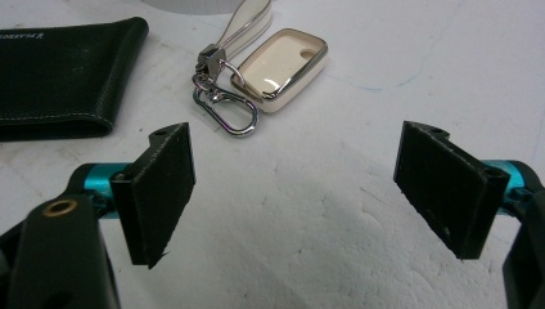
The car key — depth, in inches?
6.9
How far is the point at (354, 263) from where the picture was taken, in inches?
4.5
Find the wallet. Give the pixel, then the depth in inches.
(61, 77), 6.3 inches
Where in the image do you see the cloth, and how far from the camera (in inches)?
Cloth not found.
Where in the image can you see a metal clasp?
(224, 110)
